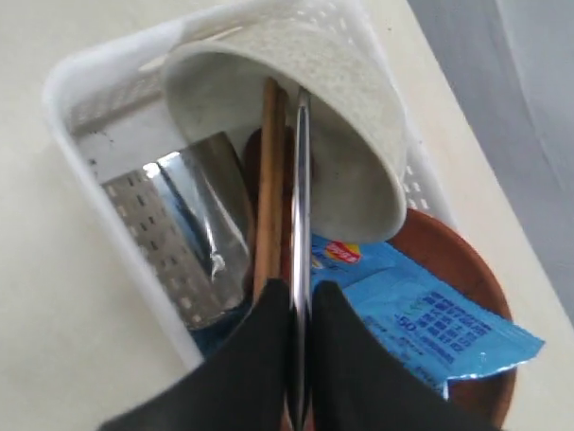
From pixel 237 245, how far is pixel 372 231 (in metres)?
0.066

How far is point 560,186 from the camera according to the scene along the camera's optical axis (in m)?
0.586

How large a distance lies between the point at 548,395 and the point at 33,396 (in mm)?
420

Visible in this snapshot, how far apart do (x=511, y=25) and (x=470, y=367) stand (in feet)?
1.493

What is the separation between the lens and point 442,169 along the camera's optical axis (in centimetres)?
37.9

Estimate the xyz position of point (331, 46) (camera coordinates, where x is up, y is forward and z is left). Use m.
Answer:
(0.069, 0.189, -0.018)

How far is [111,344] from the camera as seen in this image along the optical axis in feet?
0.811

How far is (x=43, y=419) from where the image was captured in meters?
0.232

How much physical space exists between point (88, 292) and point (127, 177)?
0.278ft

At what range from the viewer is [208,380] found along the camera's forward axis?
0.074m

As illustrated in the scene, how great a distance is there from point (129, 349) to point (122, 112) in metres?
0.126

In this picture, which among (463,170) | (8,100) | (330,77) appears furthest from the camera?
(463,170)

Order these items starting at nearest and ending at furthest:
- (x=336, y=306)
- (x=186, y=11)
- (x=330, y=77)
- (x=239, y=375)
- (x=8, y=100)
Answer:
(x=239, y=375), (x=336, y=306), (x=330, y=77), (x=8, y=100), (x=186, y=11)

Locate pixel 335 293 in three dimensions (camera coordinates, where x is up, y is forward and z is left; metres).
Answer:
(-0.019, 0.113, -0.012)

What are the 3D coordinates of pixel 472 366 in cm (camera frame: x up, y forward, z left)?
(-5.9, 18.7, -7.3)

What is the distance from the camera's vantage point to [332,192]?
23.9 cm

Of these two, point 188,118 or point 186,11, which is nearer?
point 188,118

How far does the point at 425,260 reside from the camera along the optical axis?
0.238 meters

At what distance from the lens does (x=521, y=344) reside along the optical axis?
7.64 inches

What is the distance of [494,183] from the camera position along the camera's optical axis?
40.8cm

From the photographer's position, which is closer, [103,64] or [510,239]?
[103,64]

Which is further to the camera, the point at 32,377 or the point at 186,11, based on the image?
the point at 186,11
